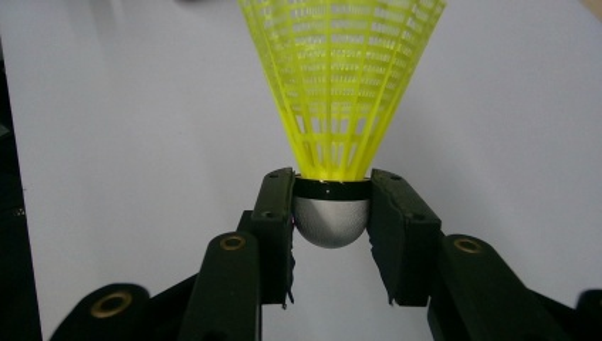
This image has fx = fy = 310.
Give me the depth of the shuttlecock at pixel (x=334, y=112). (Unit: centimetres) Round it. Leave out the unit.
7
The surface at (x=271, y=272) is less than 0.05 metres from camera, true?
No.
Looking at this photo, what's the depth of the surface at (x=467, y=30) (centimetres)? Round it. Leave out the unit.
27
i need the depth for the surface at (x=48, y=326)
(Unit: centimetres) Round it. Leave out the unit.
21
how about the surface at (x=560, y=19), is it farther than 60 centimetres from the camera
No.
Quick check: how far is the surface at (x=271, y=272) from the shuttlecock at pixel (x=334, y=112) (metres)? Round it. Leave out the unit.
0.04
